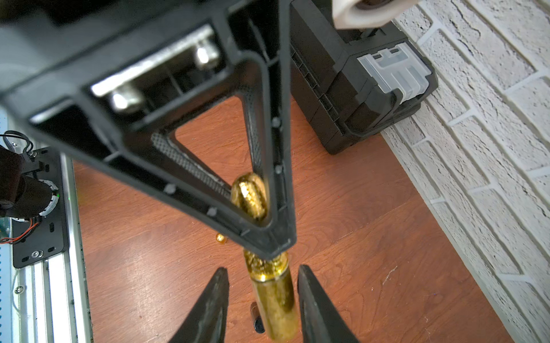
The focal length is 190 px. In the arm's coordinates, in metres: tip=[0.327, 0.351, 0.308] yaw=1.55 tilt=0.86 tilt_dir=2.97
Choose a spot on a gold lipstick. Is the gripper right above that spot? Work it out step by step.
Gold lipstick: at (273, 303)
Spot straight below the gripper: (268, 279)
Offset right in the picture ≈ 0.001 m
Offset up in the picture ≈ -0.008 m
Picture right, in the arm's axes = (cos(yaw), sin(yaw)) = (cos(1.55), sin(1.55)) = (0.021, 1.000)
Picture up, in the arm's axes = (-sin(yaw), cos(yaw)) = (-1.000, 0.021)
Move = offset right * picture right + offset up * picture up = 0.001 * (0.021, 1.000) + (-0.008) * (-1.000, 0.021) = (0.008, 0.001) m
Target = tip + move = (0.327, 0.351) + (0.008, 0.001) = (0.335, 0.352) m
Length of the move = sqrt(0.008^2 + 0.001^2) = 0.008 m
Lined up (within 0.02 m)? 0.008 < 0.02, so yes
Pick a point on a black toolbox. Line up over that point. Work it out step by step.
Black toolbox: at (342, 89)
Spot straight below the gripper: (268, 279)
Offset right in the picture ≈ 0.166 m
Offset up in the picture ≈ 0.278 m
Picture right, in the arm's axes = (cos(yaw), sin(yaw)) = (cos(1.55), sin(1.55)) = (0.021, 1.000)
Picture up, in the arm's axes = (-sin(yaw), cos(yaw)) = (-1.000, 0.021)
Move = offset right * picture right + offset up * picture up = 0.166 * (0.021, 1.000) + 0.278 * (-1.000, 0.021) = (-0.275, 0.172) m
Target = tip + move = (0.327, 0.351) + (-0.275, 0.172) = (0.052, 0.523) m
Length of the move = sqrt((-0.275)^2 + 0.172^2) = 0.324 m
Already lined up (within 0.02 m)? 0.324 >= 0.02, so no
